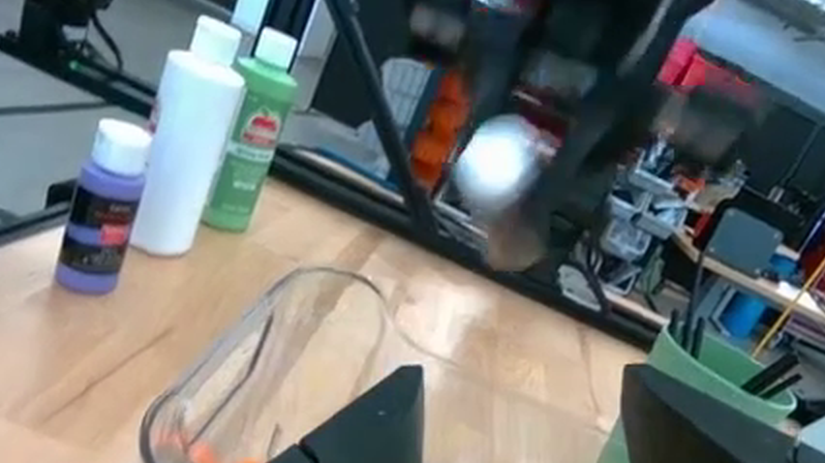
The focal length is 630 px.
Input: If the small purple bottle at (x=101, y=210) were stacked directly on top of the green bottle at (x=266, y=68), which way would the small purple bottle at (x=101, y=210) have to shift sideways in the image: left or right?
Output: Right.
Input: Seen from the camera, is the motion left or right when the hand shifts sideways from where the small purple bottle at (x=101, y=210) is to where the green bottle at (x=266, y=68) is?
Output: Right.
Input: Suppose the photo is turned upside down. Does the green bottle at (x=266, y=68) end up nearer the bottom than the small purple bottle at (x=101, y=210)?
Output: Yes.
